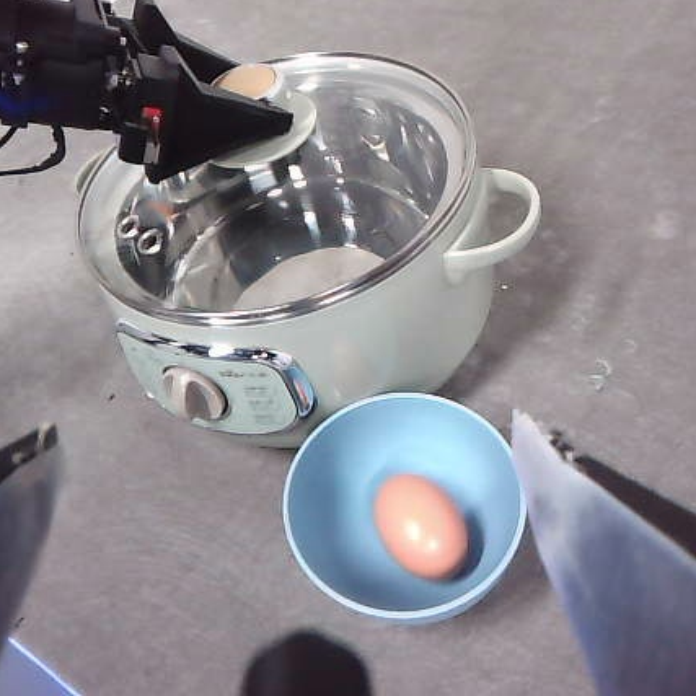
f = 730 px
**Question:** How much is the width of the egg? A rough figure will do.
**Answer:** 6 cm

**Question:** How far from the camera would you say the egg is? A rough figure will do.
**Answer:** 37 cm

